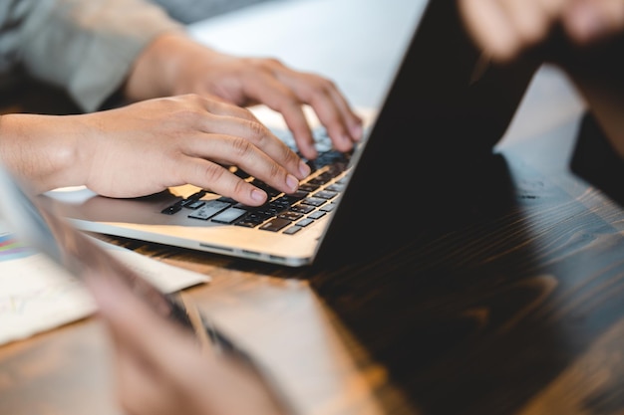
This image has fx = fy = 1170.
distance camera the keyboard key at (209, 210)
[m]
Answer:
About 0.870m
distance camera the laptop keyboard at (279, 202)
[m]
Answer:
About 0.885m
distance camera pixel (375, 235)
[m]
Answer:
About 0.841m
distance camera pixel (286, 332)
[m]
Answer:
About 0.730m
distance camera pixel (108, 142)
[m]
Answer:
About 0.900m
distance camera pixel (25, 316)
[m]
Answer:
About 0.755m
